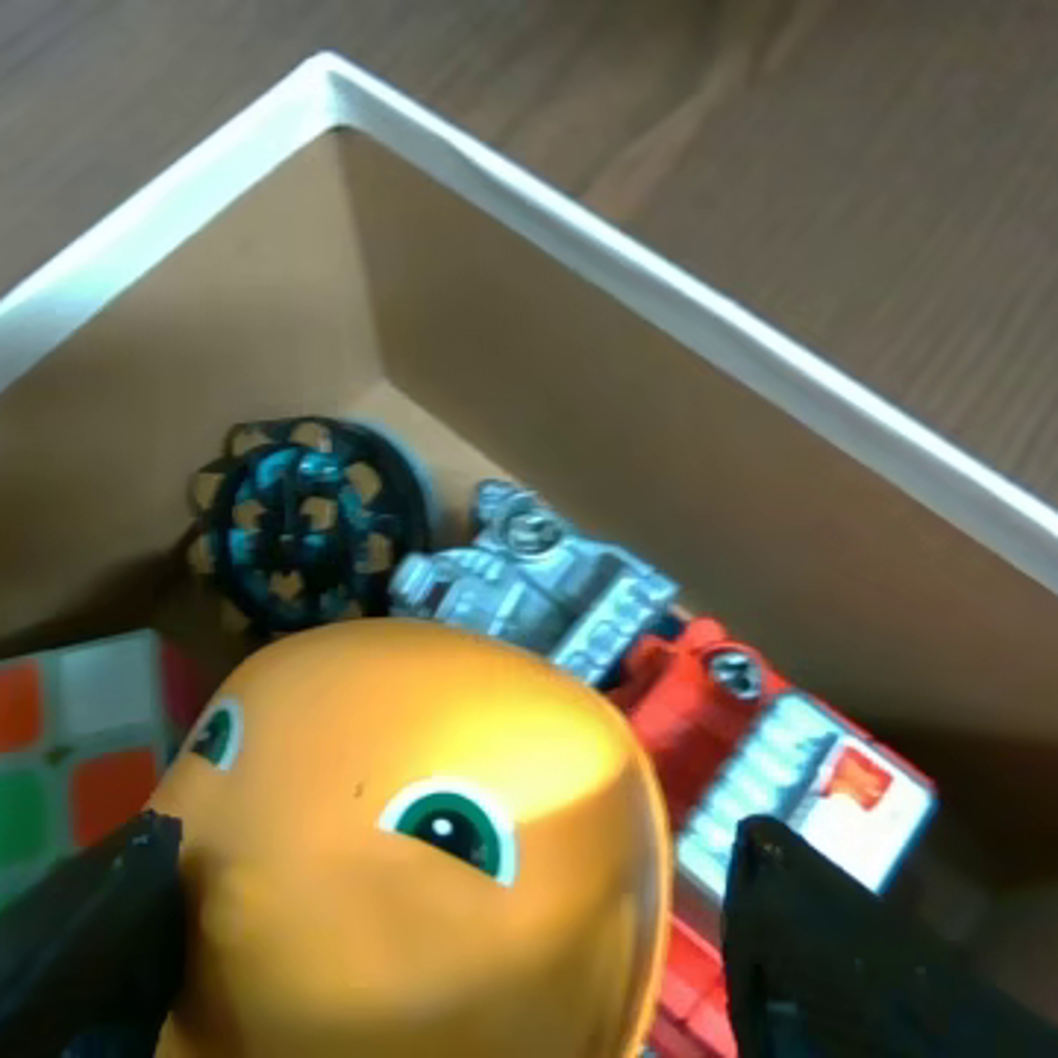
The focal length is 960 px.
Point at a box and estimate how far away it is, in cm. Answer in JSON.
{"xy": [351, 274], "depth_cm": 21.1}
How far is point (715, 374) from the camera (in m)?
0.149
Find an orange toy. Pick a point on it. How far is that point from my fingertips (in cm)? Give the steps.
Where the fingertips would meet: pixel (429, 870), depth ~ 9.5 cm
Orange toy: pixel (409, 792), depth ~ 8.9 cm
Ahead = object depth - fingertip depth = 8.9 - 9.5 = -0.6 cm
Right of the fingertips ~ -0.2 cm
Down from the fingertips ~ -0.9 cm
Straight-line distance = sqrt(ahead**2 + right**2 + down**2) = sqrt((-0.6)**2 + (-0.2)**2 + (-0.9)**2) = 1.1 cm
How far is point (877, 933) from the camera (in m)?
0.070
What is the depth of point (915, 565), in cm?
14.8
